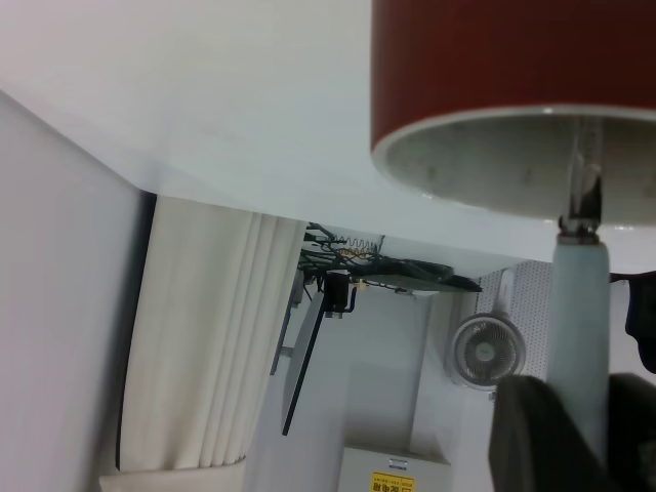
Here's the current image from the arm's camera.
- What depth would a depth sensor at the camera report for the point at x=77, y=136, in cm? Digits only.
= 54.4
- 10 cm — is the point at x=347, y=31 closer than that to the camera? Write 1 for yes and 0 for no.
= 0
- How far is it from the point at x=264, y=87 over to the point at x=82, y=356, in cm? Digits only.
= 49.2
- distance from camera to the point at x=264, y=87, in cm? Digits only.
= 34.8
